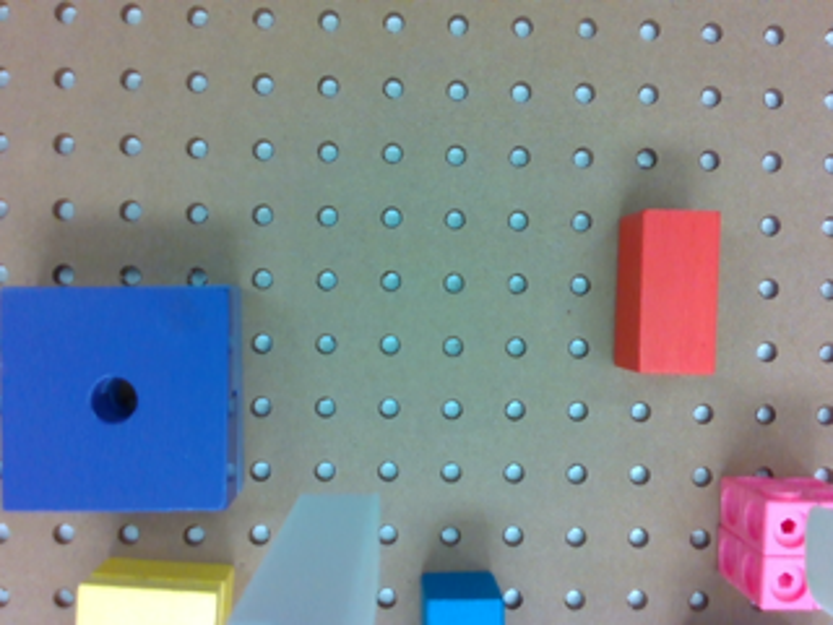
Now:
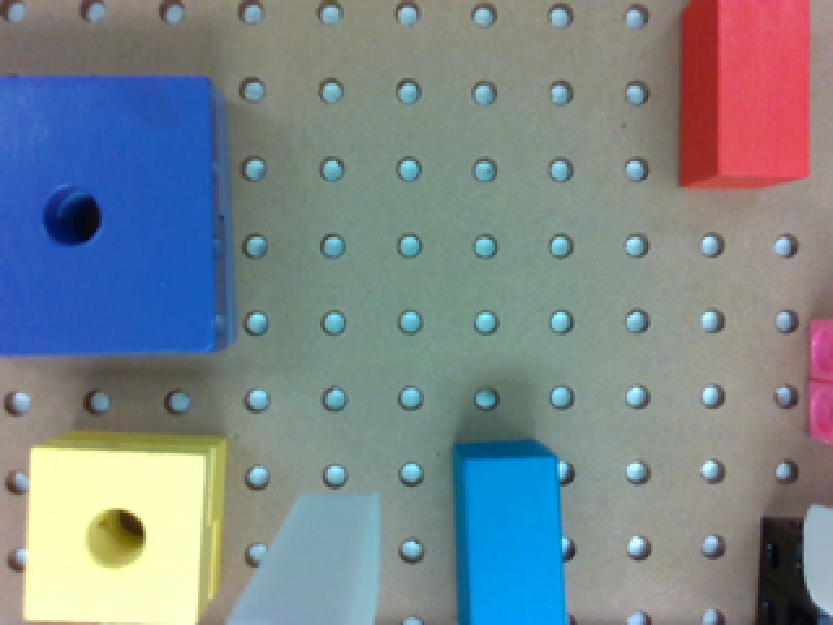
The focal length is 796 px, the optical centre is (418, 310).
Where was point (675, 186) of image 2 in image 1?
[610, 362]
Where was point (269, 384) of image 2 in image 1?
[270, 520]
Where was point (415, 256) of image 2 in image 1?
[393, 416]
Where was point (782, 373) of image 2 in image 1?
[697, 519]
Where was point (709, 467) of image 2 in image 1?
[634, 595]
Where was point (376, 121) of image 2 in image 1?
[363, 305]
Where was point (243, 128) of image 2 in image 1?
[254, 310]
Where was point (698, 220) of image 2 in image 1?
[629, 390]
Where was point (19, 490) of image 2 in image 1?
[65, 604]
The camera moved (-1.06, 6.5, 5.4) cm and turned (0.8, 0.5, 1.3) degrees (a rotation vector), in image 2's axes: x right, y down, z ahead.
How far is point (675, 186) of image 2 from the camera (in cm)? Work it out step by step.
Same point in image 1: (610, 362)
Lens distortion: small
With the camera's turn undone = (610, 362) rotated by (-0.8, -0.5, -1.3) degrees = (604, 369)
Disparity in y = 369 - 186 = 183 px
Pixels from centre = 369 - 310 = 59 px
Depth = (focal length · move down - pixels from centre · move ahead) / disparity = (796 · 6.5 - 59 · 5.4) / 183 = (5174 - 318.6) / 183 = 4855.4 / 183 = 26.5 cm
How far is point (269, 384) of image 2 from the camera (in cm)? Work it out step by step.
Same point in image 1: (270, 520)
Lens distortion: small
With the camera's turn undone = (270, 520) rotated by (-0.8, -0.5, -1.3) degrees = (267, 536)
Disparity in y = 536 - 384 = 152 px
Pixels from centre = 536 - 310 = 226 px
Depth = (focal length · move down - pixels from centre · move ahead) / disparity = (796 · 6.5 - 226 · 5.4) / 152 = (5174 - 1220.4) / 152 = 3953.6 / 152 = 26.0 cm
